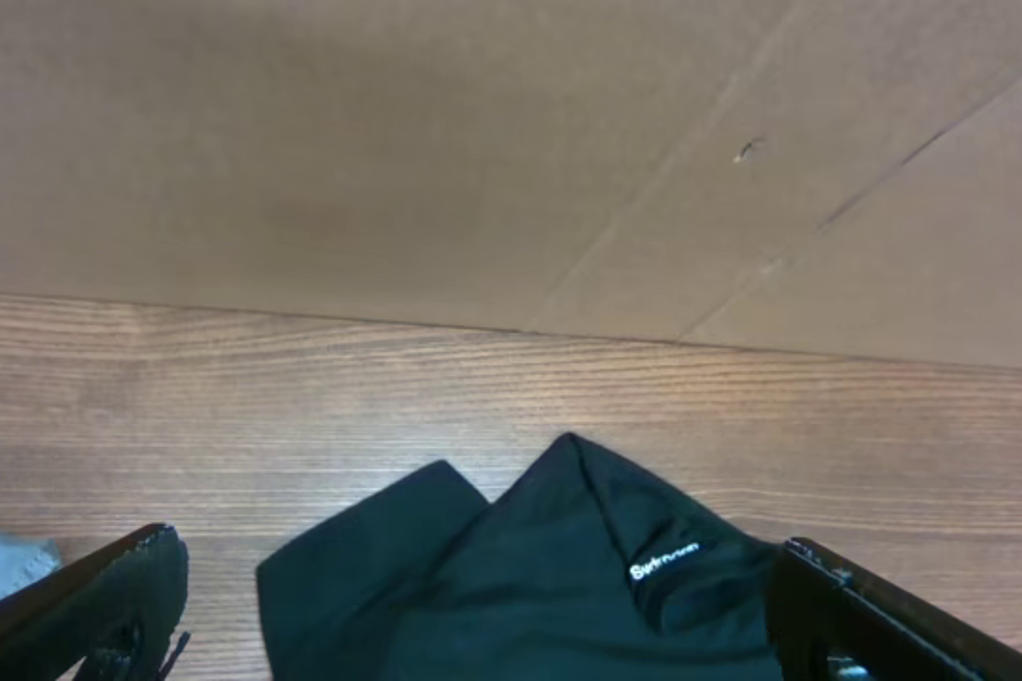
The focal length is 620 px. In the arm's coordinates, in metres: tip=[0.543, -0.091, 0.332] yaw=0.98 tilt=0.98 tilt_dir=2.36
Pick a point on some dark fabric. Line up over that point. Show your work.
Dark fabric: pixel (438, 587)
Going straight down, the gripper lands at: (334, 644)
Error right in the image ≈ 0.064 m
Error up in the image ≈ 0.036 m
Image right, in the arm's axes = (cos(yaw), sin(yaw)) = (cos(0.98), sin(0.98)) = (0.557, 0.830)
Image up, in the arm's axes = (-sin(yaw), cos(yaw)) = (-0.830, 0.557)
Move = error right · image right + error up · image up = 0.064 · (0.557, 0.830) + 0.036 · (-0.830, 0.557) = (0.006, 0.073) m
New position = tip + move = (0.543, -0.091) + (0.006, 0.073) = (0.549, -0.018) m
Length of the move = √(0.006² + 0.073²) = 0.073 m
Already lined up (within 0.02 m)? 0.073 ≥ 0.02, so no
